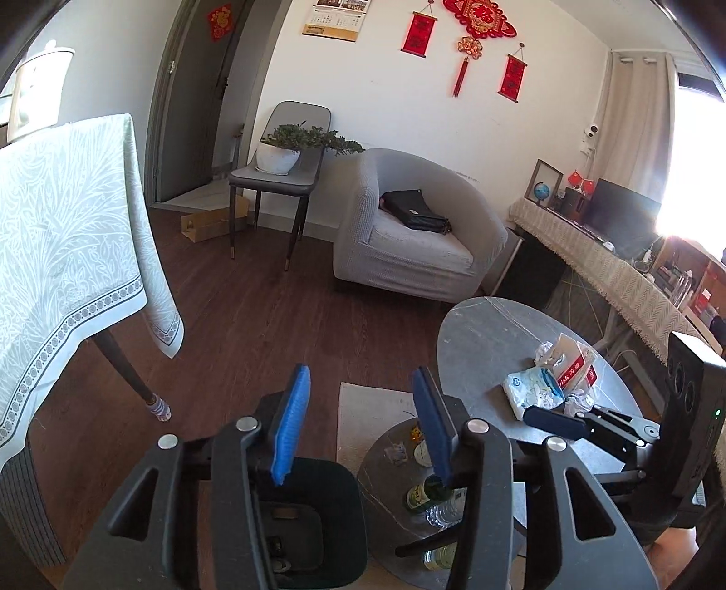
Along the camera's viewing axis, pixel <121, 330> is 0.74 meters out.
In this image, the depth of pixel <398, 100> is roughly 1.27 meters.
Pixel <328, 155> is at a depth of 1.43 meters.
